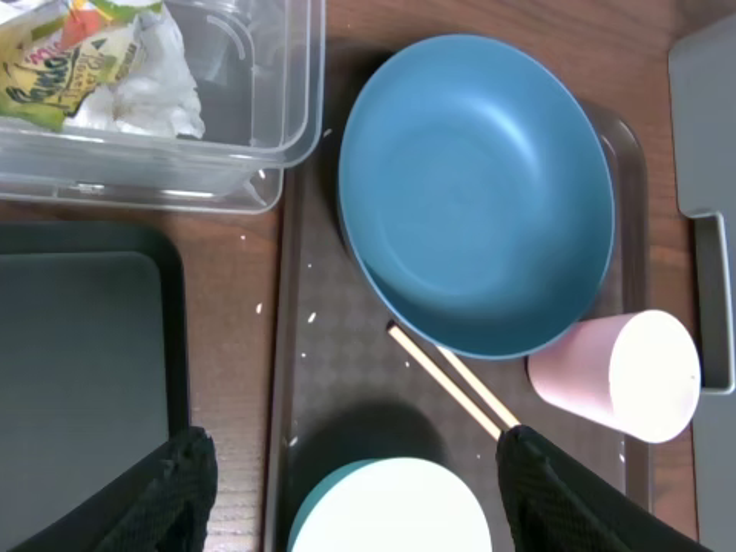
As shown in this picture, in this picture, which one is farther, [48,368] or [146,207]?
[146,207]

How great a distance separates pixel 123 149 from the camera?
0.19 metres

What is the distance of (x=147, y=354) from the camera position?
26.9 cm

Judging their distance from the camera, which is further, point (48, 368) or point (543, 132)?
point (543, 132)

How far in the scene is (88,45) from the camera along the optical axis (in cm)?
19.9

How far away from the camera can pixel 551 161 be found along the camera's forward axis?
0.36 m

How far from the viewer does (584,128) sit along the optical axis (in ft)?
1.13

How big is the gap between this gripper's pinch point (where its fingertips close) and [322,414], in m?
0.22

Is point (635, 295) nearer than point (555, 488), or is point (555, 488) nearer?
point (555, 488)

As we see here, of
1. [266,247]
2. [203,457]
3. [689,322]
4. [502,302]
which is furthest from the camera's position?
[689,322]

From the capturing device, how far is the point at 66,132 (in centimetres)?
17.3

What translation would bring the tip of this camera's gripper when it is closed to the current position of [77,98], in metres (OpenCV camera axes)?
(-0.105, -0.100, 0.086)

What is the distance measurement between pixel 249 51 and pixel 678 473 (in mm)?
472

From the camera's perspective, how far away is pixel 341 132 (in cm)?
32.6

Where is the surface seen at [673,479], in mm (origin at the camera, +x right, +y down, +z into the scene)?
(258, 171, 423)

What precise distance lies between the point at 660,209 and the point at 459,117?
0.719ft

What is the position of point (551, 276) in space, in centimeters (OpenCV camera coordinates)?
(13.0, 0.1, 35.7)

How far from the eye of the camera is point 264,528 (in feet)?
0.94

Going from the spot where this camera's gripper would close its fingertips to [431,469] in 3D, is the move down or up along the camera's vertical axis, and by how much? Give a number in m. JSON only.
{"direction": "down", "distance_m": 0.077}

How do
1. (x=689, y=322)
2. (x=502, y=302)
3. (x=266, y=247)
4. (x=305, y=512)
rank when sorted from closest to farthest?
1. (x=305, y=512)
2. (x=266, y=247)
3. (x=502, y=302)
4. (x=689, y=322)

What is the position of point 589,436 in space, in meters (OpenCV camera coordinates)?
(0.171, 0.124, 0.388)

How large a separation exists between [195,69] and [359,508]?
276mm

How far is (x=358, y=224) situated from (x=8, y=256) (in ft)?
0.63

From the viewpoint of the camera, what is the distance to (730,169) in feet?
1.37

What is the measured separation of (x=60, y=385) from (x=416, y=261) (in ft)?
0.72

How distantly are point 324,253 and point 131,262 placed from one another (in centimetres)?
11.2

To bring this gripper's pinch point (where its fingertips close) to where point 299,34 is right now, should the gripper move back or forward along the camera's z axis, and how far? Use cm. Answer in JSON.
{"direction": "forward", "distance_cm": 12.3}
